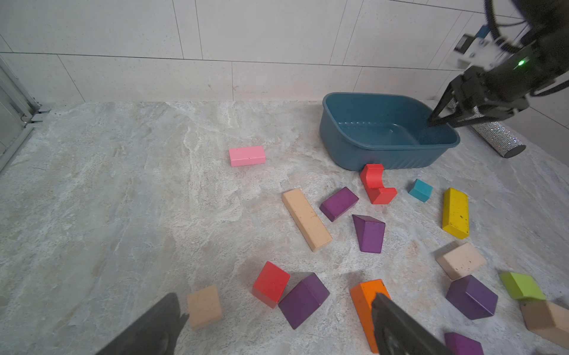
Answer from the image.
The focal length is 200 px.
Which of the image's two halves, left or right, should you print if you want the yellow block at (x=455, y=211) in the print?
right
If the wrist rolled 180 degrees so the camera is upside down, would the yellow block at (x=455, y=211) show up to the left or right of the purple brick at (x=309, y=293)?
left
